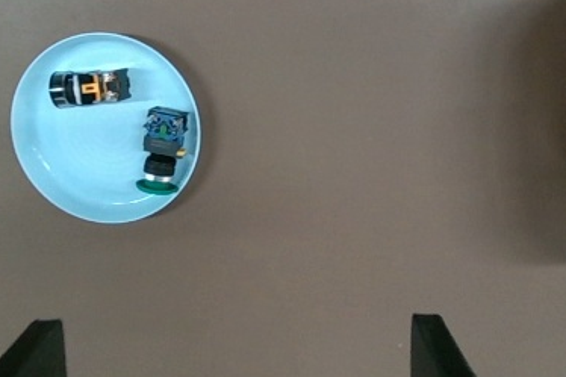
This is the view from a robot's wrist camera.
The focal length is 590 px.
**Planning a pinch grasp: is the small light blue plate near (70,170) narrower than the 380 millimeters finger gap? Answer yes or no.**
yes

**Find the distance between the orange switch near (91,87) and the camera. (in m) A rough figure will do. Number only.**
0.53

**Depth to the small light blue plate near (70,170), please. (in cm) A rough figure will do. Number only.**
58

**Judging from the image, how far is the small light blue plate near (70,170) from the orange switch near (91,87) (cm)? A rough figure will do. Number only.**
10

